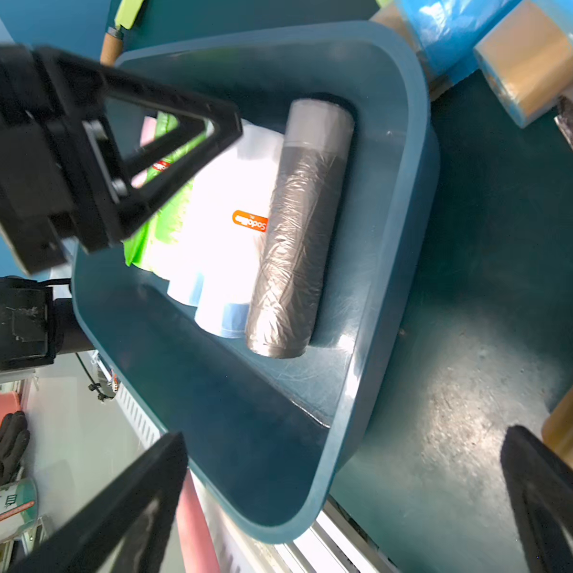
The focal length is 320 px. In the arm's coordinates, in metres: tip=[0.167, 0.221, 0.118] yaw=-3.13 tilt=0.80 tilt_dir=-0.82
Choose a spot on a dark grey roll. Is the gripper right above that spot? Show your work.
Dark grey roll: pixel (319, 126)
Going straight down, the gripper lands at: (449, 385)
Offset right in the image ≈ -0.061 m
Offset up in the image ≈ 0.145 m
Image right, in the arm's axes = (cos(yaw), sin(yaw)) = (cos(-3.13), sin(-3.13)) = (-1.000, -0.012)
Image up, in the arm's axes = (-sin(yaw), cos(yaw)) = (0.012, -1.000)
Move = offset right × image right + offset up × image up = -0.061 × (-1.000, -0.012) + 0.145 × (0.012, -1.000) = (0.063, -0.144) m
Target = tip + move = (0.167, 0.221) + (0.063, -0.144) = (0.230, 0.077) m
Length of the move = √(0.063² + (-0.144)²) = 0.157 m
Lined up (within 0.02 m)? 0.157 ≥ 0.02, so no
